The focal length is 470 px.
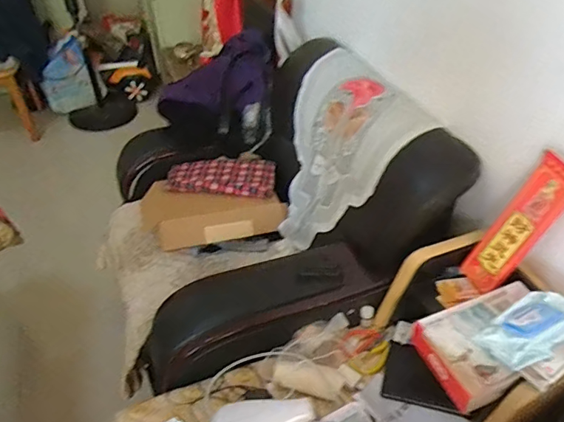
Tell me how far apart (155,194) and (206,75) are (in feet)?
1.502

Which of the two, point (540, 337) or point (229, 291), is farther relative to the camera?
point (229, 291)

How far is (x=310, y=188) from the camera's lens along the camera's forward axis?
4.482 ft

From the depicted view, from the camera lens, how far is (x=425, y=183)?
3.480 feet

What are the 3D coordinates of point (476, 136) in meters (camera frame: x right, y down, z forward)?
(0.463, -0.177, 1.086)

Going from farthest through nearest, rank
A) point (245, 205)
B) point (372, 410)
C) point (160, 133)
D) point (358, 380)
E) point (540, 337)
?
point (160, 133) → point (245, 205) → point (358, 380) → point (372, 410) → point (540, 337)

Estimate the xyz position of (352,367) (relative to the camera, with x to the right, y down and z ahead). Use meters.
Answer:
(0.158, 0.348, 1.015)

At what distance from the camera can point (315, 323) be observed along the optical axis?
109.1 cm

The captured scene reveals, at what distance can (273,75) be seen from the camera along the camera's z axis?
1.642 meters

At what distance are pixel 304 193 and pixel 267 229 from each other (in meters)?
0.156

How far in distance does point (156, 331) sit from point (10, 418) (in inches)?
36.82

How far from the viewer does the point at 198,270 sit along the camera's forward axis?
1.361m

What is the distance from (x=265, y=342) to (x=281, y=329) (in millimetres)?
46

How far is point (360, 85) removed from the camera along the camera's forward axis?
1296 mm

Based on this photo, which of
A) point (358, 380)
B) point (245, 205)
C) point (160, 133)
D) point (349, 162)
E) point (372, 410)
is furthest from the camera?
point (160, 133)

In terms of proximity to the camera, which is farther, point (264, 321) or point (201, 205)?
point (201, 205)

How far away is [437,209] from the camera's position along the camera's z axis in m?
1.052

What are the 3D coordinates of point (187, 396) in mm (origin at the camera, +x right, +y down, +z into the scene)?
(-203, 402, 1010)

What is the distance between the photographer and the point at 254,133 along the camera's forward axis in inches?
63.33

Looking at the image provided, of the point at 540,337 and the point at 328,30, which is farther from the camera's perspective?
the point at 328,30

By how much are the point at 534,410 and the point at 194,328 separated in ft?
2.294

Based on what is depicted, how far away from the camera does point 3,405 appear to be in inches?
65.34

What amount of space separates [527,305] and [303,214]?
68.7 centimetres
